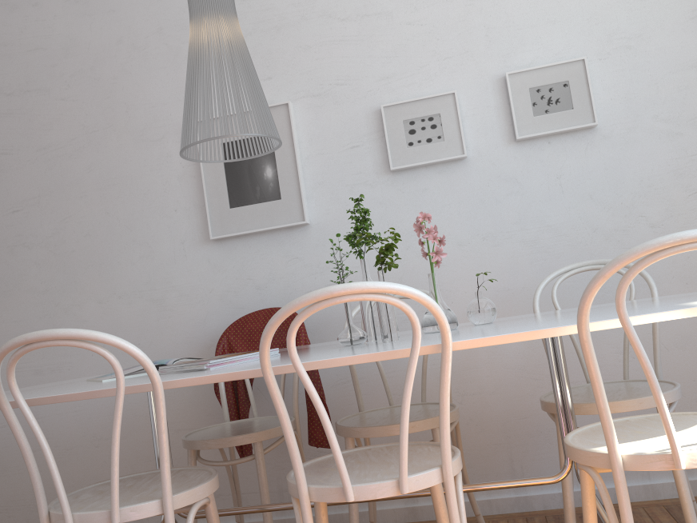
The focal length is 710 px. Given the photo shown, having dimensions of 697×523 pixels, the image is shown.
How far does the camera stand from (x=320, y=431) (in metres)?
2.65

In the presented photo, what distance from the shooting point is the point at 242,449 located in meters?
2.79

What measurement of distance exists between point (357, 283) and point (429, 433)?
5.49 ft

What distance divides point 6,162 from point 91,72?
579mm

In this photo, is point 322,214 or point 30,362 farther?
point 30,362

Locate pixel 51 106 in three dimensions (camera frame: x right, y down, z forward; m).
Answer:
(-1.36, -0.71, 3.23)

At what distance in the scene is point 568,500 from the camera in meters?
2.05

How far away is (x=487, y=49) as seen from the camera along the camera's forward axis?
289 centimetres

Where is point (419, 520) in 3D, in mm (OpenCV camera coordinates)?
(282, 1031, 2836)

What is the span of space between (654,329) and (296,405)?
1.24 m

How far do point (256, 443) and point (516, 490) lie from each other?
110 centimetres

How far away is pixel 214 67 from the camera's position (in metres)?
1.94

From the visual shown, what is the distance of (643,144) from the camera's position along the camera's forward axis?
9.06ft

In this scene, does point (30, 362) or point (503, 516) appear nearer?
point (503, 516)

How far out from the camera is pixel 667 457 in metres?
1.34

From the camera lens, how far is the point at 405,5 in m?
2.95

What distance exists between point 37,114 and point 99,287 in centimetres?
86

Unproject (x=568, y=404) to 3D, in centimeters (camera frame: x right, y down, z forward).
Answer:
(57, 37, 184)

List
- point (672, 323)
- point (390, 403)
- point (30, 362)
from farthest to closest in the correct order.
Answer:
point (30, 362)
point (672, 323)
point (390, 403)

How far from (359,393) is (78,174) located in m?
1.68

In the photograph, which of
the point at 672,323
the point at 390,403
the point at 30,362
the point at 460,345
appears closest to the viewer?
the point at 460,345

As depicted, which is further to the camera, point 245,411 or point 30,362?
point 30,362

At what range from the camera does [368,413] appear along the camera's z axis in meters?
2.44
